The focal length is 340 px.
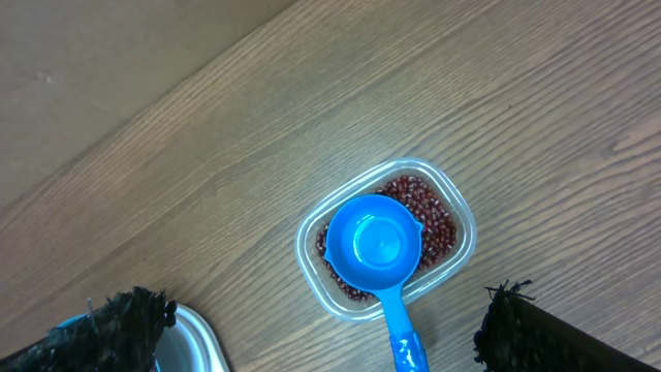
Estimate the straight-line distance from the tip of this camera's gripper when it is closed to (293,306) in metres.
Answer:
0.312

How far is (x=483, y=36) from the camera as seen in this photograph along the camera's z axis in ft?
1.284

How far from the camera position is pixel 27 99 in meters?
0.390

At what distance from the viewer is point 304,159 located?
0.415 m

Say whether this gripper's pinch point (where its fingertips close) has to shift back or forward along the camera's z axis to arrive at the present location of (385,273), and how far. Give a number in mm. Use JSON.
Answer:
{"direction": "forward", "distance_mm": 211}

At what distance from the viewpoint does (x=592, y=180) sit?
33.9 centimetres

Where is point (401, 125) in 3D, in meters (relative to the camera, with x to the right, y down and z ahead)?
(0.087, -0.069, 0.395)

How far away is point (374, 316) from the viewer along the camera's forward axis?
298mm

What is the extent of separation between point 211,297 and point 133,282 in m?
0.117

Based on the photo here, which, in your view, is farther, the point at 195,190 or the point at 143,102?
the point at 143,102

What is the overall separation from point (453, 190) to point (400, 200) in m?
0.057

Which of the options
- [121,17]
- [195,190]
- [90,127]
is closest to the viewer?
[121,17]

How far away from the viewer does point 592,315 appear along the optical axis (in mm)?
318

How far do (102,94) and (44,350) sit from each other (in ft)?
1.544

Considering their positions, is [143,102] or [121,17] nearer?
[121,17]

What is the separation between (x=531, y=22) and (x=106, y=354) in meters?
0.475

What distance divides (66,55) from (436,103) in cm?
42.2

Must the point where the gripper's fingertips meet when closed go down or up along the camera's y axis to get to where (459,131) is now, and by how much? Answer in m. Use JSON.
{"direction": "up", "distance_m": 0.094}

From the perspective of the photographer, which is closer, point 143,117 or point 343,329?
point 343,329

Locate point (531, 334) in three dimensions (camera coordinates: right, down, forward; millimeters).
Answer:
(46, 34, 75)

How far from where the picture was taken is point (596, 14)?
36.7 cm

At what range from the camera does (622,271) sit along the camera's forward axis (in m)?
0.319

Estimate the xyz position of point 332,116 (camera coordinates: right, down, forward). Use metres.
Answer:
(0.005, -0.085, 0.417)

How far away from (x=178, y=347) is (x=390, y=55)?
41.3 centimetres

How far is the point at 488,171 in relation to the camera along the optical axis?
14.31 inches

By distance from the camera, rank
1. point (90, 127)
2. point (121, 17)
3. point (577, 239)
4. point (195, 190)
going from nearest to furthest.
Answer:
point (577, 239) → point (121, 17) → point (195, 190) → point (90, 127)

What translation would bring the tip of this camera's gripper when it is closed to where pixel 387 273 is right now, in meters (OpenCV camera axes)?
(0.055, 0.046, 0.210)
